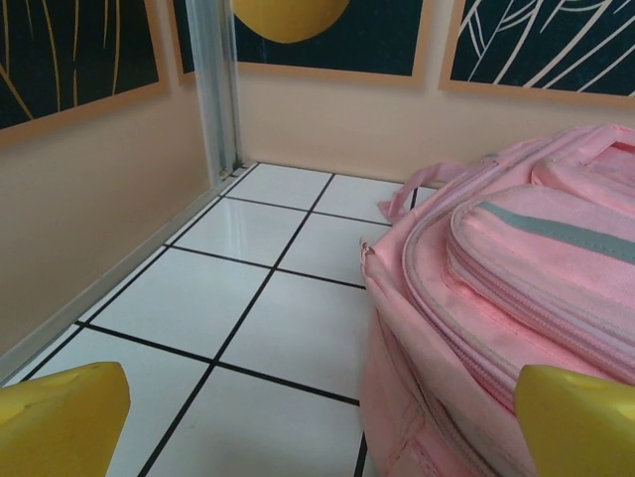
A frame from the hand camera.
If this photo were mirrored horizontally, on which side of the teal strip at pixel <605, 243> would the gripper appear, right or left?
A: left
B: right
B
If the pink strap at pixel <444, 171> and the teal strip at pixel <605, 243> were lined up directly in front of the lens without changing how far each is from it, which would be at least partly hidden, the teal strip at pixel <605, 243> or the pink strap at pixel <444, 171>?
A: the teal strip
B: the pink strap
B
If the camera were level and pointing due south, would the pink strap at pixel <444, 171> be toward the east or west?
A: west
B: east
A
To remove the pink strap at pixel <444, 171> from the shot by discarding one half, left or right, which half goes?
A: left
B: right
B
